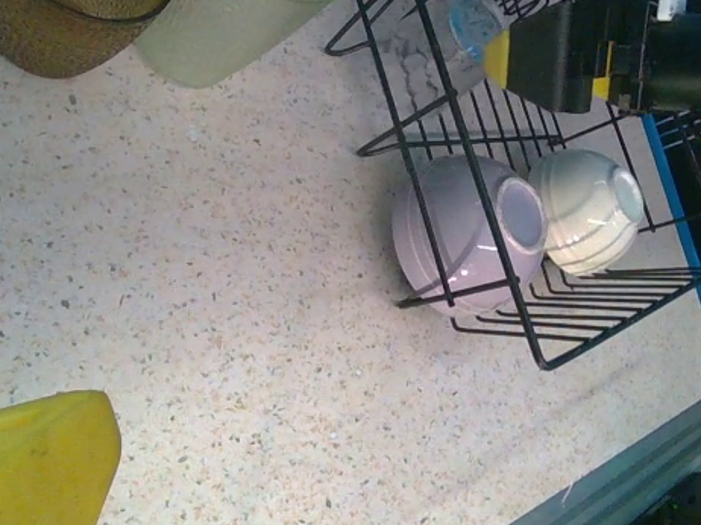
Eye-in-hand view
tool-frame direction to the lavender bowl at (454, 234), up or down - Down
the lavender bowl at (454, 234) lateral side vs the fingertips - Right
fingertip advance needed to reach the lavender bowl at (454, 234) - 25 centimeters
